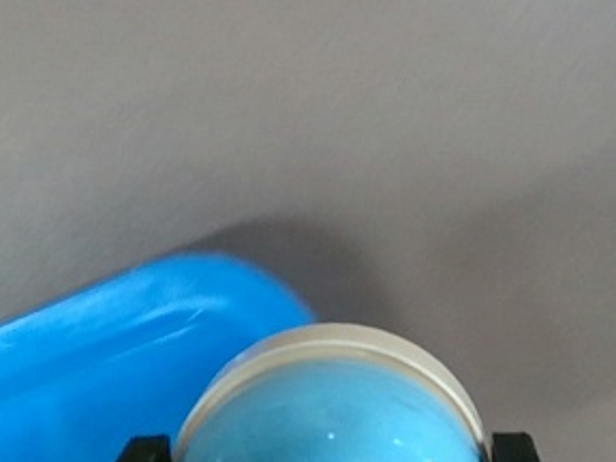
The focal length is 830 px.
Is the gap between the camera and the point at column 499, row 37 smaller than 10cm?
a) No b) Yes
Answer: a)
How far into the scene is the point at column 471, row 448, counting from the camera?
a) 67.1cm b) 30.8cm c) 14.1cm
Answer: c)
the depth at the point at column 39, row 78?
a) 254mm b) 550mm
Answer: a)
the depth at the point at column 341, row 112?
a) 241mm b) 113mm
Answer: a)
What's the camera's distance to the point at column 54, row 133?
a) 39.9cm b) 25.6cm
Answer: b)
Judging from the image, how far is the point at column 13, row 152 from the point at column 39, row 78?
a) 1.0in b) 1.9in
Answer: a)
